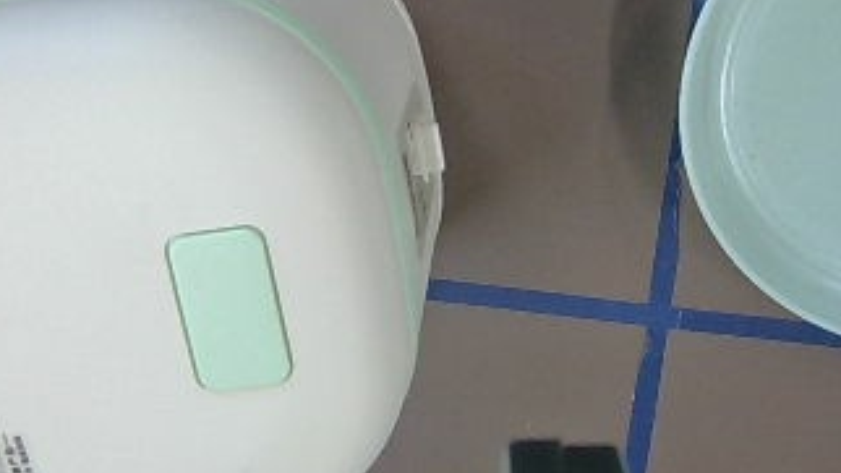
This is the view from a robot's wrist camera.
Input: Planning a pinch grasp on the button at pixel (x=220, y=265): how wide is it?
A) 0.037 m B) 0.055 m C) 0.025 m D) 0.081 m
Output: C
